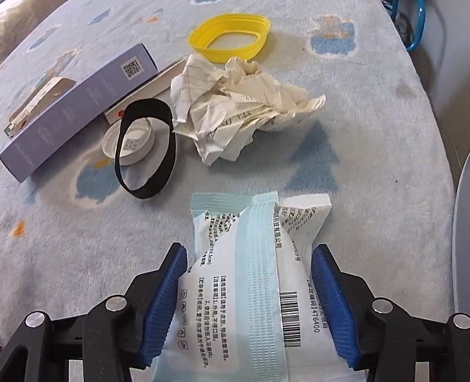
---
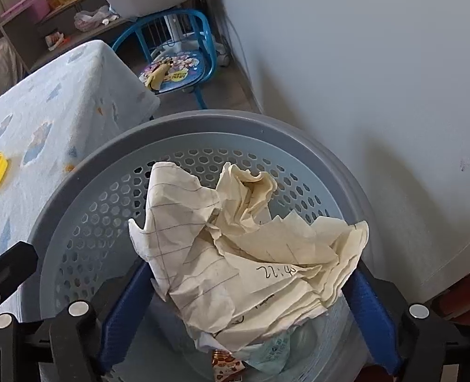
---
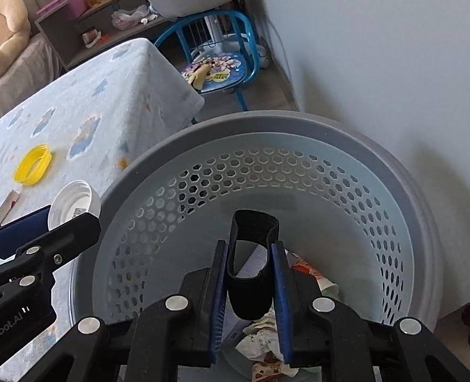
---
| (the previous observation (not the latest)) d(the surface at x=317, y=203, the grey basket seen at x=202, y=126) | 11.7 cm. |
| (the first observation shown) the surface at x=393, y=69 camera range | 20.3 cm. |
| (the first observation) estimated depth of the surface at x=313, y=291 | 9.5 cm. |
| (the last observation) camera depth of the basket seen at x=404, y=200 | 16.6 cm. |
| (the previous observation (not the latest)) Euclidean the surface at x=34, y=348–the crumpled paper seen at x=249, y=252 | 8.2 cm. |
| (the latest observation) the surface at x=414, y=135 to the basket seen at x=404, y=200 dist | 12.6 cm. |
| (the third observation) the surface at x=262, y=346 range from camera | 30.1 cm. |
